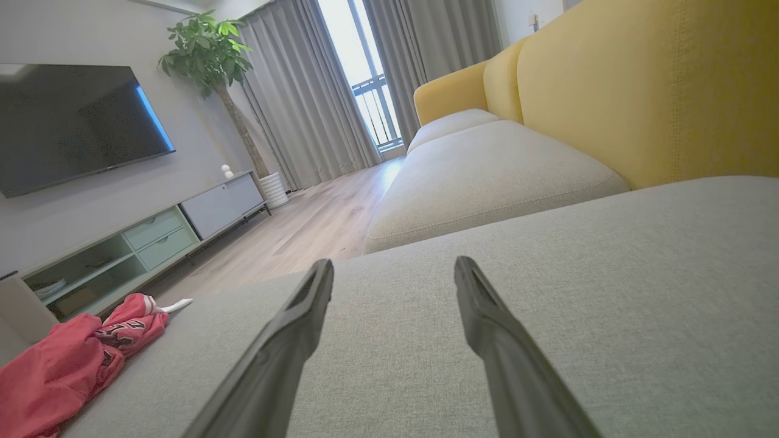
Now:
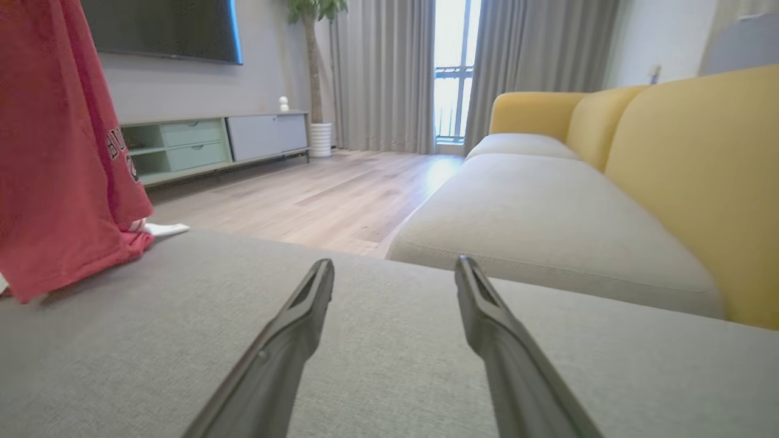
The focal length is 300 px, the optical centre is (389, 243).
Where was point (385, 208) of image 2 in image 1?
[355, 226]
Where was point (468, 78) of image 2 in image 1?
[384, 85]
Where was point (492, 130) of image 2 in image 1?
[421, 122]
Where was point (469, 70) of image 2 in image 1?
[382, 78]
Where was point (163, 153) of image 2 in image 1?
[133, 258]
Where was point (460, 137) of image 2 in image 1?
[398, 139]
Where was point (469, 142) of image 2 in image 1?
[408, 140]
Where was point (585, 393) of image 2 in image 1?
[503, 272]
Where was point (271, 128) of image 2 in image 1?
[224, 197]
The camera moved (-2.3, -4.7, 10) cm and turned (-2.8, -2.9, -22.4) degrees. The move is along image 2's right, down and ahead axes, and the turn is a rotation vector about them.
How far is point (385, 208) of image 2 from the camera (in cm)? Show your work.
Same point in image 1: (355, 226)
Lens distortion: small
Without the rotation = (355, 226) rotated by (2.8, 2.9, 22.4) degrees = (382, 203)
Shift in y = 203 - 208 = -5 px, too small to triangulate
Depth ≈ 179.4 cm
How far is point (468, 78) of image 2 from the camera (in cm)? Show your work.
Same point in image 1: (384, 85)
Lens distortion: small
Without the rotation = (384, 85) rotated by (2.8, 2.9, 22.4) degrees = (464, 79)
Shift in x = 464 - 468 = -4 px, too small to triangulate
Depth ≈ 337.2 cm
